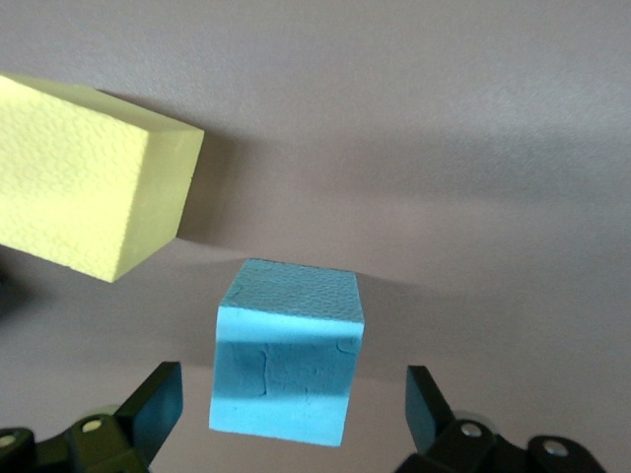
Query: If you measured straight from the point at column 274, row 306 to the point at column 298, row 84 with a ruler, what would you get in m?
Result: Somewhere around 0.107 metres.
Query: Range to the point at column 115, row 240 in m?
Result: 0.140 metres.
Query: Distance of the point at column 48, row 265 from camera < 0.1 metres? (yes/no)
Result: no
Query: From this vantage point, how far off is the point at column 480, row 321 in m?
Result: Approximately 0.213 metres.
